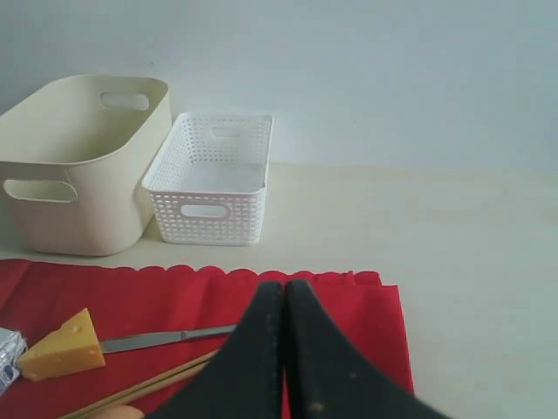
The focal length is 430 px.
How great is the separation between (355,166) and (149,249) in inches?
13.91

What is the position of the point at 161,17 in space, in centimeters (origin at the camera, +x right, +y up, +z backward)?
(-15.8, 23.8, -58.9)

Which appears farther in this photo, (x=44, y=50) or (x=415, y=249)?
(x=44, y=50)

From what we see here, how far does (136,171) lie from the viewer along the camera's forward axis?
0.511 meters

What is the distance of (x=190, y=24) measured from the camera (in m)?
0.591

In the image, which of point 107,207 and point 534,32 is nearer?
point 107,207

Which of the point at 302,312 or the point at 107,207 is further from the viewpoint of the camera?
the point at 107,207

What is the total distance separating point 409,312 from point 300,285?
0.399 m

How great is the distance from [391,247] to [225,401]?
515 mm

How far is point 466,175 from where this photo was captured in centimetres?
69.0

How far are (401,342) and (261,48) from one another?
1.374 feet

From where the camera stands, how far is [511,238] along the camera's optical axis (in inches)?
22.44

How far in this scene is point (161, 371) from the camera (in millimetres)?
411

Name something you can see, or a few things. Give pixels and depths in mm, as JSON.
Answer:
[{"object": "knife", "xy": [166, 339], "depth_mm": 438}]

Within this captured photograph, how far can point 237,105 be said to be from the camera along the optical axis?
66.2cm

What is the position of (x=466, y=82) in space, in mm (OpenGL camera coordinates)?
(267, 157, -614)

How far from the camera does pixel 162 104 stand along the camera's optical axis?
0.579 meters

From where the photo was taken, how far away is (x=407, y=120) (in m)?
0.657
